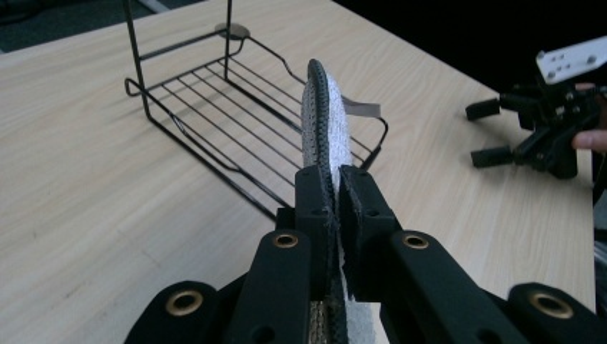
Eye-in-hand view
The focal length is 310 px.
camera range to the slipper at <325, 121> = 13 centimetres
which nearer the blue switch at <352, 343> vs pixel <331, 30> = can't see any blue switch
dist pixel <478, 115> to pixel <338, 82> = 20 centimetres
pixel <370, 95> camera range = 43 centimetres
